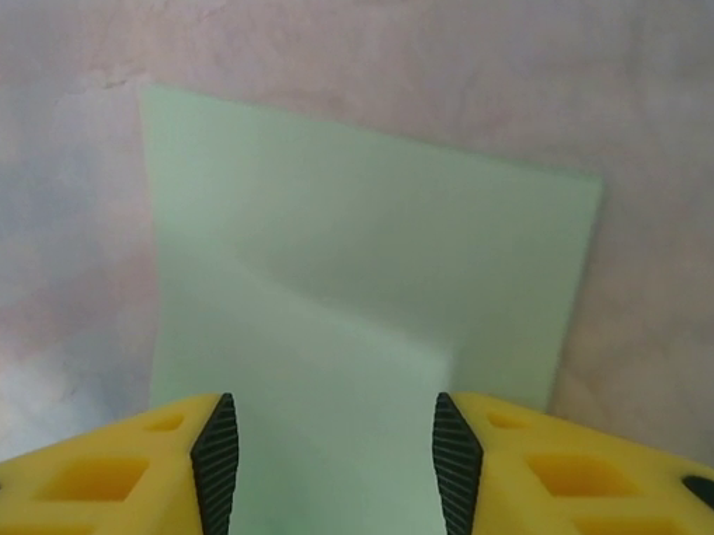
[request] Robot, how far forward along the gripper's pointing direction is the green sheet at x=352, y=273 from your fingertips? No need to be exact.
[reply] ~2 cm.
